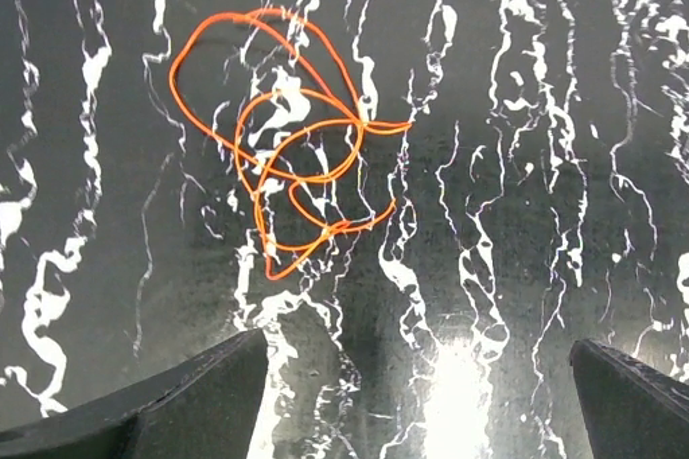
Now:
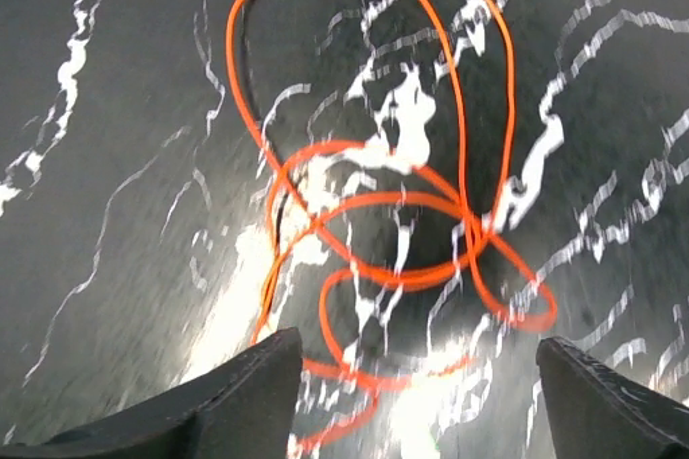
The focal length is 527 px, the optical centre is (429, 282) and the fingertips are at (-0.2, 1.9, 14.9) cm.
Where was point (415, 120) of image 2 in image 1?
[293, 91]
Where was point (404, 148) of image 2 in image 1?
[295, 108]
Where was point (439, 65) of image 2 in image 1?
[290, 60]
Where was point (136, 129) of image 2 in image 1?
[142, 169]
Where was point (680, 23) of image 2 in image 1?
out of view
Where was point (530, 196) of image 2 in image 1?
[374, 100]
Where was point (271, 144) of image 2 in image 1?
[223, 138]
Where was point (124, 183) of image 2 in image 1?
[147, 201]
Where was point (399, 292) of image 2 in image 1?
[334, 184]
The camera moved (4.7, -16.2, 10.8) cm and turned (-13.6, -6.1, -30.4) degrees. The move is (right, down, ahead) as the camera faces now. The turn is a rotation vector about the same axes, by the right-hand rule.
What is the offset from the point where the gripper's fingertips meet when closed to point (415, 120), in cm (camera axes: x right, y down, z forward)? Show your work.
In image 1: (293, 91)
Lens distortion: small
Corrected for the turn = (293, 91) rotated by (13.6, 6.1, 30.4) degrees = (499, -94)
Shift in y = -94 - 120 = -214 px
Pixels from centre = -94 - 282 = -376 px
Depth = (focal length * move down - pixels from centre * move ahead) / shift = (527 * (-16.2) - (-376) * 10.8) / (-214) = (-8537.4 - (-4060.8)) / (-214) = -4476.6 / (-214) = 20.9 cm
Right of the camera = (x - centre x) * depth / focal length = (415 - 429) * 20.9 / 527 = -0.6 cm
Down from the camera = (y - centre y) * depth / focal length = (120 - 282) * 20.9 / 527 = -6.4 cm
From the fingertips = (right, down, depth) - fingertips = (-0.6, -6.4, 20.9) - (-0.2, 1.9, 14.9) = (-0.4, -8.3, 6.0) cm
Between the fingers? no
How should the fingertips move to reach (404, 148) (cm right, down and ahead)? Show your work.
In image 1: (295, 108)
Lens distortion: small
Corrected for the turn = (295, 108) rotated by (13.6, 6.1, 30.4) degrees = (491, -73)
Shift in y = -73 - 148 = -221 px
Pixels from centre = -73 - 282 = -355 px
Depth = (focal length * move down - pixels from centre * move ahead) / shift = (527 * (-16.2) - (-355) * 10.8) / (-221) = (-8537.4 - (-3834)) / (-221) = -4703.4 / (-221) = 21.3 cm
Right of the camera = (x - centre x) * depth / focal length = (404 - 429) * 21.3 / 527 = -1.0 cm
Down from the camera = (y - centre y) * depth / focal length = (148 - 282) * 21.3 / 527 = -5.4 cm
From the fingertips = (right, down, depth) - fingertips = (-1.0, -5.4, 21.3) - (-0.2, 1.9, 14.9) = (-0.8, -7.3, 6.4) cm
Between the fingers? no
